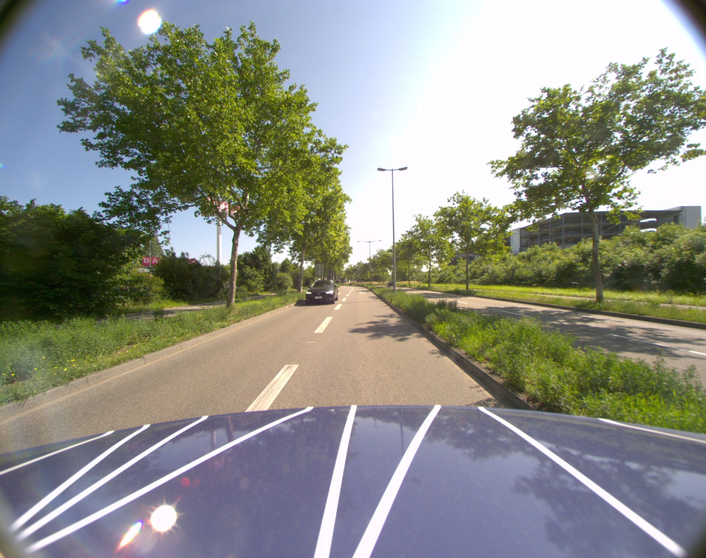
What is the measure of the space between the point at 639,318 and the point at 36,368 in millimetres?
15573

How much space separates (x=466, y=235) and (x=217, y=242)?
54.4 meters

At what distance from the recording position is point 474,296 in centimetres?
2115

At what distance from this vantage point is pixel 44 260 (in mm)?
10625

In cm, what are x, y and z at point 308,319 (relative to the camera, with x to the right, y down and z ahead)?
(-204, 166, 1105)

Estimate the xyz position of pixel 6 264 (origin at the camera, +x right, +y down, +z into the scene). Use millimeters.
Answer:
(-13769, -697, 9813)

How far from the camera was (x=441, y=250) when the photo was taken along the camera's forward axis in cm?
3894

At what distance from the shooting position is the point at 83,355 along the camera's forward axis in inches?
181

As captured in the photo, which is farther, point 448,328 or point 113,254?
point 113,254

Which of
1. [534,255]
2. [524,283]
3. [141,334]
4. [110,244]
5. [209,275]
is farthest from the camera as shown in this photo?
[534,255]

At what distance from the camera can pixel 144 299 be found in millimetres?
16171

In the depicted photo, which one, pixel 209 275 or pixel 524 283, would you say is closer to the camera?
pixel 209 275

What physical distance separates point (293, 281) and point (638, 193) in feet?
151

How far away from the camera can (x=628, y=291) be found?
58.6ft

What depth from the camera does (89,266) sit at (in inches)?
428

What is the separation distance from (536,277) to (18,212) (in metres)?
42.9

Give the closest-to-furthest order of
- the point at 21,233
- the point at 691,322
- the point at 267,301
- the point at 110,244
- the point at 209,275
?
the point at 691,322 → the point at 21,233 → the point at 110,244 → the point at 267,301 → the point at 209,275

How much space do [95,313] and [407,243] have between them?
38.0 meters

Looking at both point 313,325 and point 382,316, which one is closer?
point 313,325

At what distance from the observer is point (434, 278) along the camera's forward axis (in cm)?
7766

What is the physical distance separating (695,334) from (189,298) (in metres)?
25.5

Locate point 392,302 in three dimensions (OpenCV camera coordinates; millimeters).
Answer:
(2266, 1234, 14736)

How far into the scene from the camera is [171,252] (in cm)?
1843
